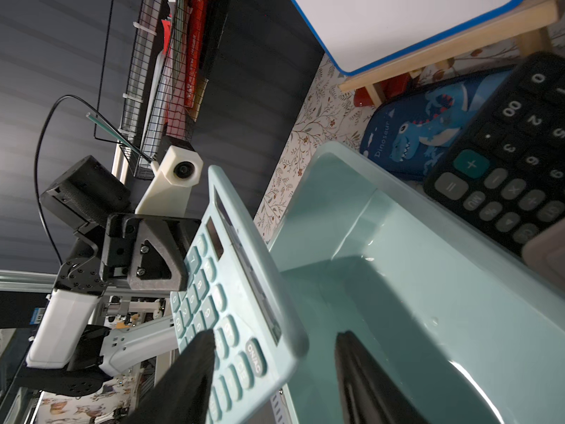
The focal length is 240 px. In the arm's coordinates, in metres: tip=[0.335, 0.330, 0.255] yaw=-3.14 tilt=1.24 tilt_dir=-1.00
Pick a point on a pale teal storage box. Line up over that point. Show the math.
Pale teal storage box: pixel (491, 349)
Where the gripper would land: (305, 343)
Offset right in the image ≈ -0.015 m (as if seen from straight overhead; perspective puts the point's pixel right of the landing spot)
Offset up in the image ≈ -0.006 m
Image right, in the arm's axes = (cos(yaw), sin(yaw)) = (cos(-3.14), sin(-3.14)) = (-1.000, -0.002)
Image up, in the arm's axes = (-sin(yaw), cos(yaw)) = (0.002, -1.000)
Move = offset right × image right + offset up × image up = -0.015 × (-1.000, -0.002) + (-0.006) × (0.002, -1.000) = (0.015, 0.006) m
New position = tip + move = (0.335, 0.330) + (0.015, 0.006) = (0.350, 0.336) m
Distance to move = √(0.015² + 0.006²) = 0.016 m
Lined up to begin with (within 0.02 m)? 0.016 < 0.02, so yes
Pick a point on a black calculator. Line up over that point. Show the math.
Black calculator: pixel (535, 156)
Where the gripper would land: (305, 343)
Offset right in the image ≈ 0.072 m
Offset up in the image ≈ 0.116 m
Image right, in the arm's axes = (cos(yaw), sin(yaw)) = (cos(-3.14), sin(-3.14)) = (-1.000, -0.002)
Image up, in the arm's axes = (-sin(yaw), cos(yaw)) = (0.002, -1.000)
Move = offset right × image right + offset up × image up = 0.072 × (-1.000, -0.002) + 0.116 × (0.002, -1.000) = (-0.072, -0.116) m
New position = tip + move = (0.335, 0.330) + (-0.072, -0.116) = (0.263, 0.214) m
Distance to move = √((-0.072)² + (-0.116)²) = 0.137 m
Lined up to begin with (within 0.02 m)? 0.137 ≥ 0.02, so no
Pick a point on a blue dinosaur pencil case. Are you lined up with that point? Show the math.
Blue dinosaur pencil case: pixel (415, 124)
Where the gripper would land: (305, 343)
Offset right in the image ≈ -0.004 m
Offset up in the image ≈ 0.218 m
Image right, in the arm's axes = (cos(yaw), sin(yaw)) = (cos(-3.14), sin(-3.14)) = (-1.000, -0.002)
Image up, in the arm's axes = (-sin(yaw), cos(yaw)) = (0.002, -1.000)
Move = offset right × image right + offset up × image up = -0.004 × (-1.000, -0.002) + 0.218 × (0.002, -1.000) = (0.004, -0.218) m
New position = tip + move = (0.335, 0.330) + (0.004, -0.218) = (0.339, 0.112) m
Distance to move = √(0.004² + (-0.218)²) = 0.218 m
Lined up (within 0.02 m)? 0.218 ≥ 0.02, so no
